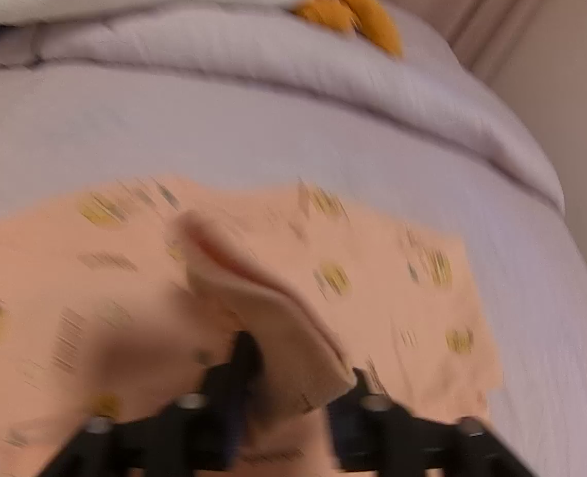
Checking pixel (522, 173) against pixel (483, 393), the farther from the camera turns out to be pixel (522, 173).
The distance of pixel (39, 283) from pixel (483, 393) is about 0.333 m.
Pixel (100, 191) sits 0.207 m from the camera.
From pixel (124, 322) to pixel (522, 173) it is 0.670 m.
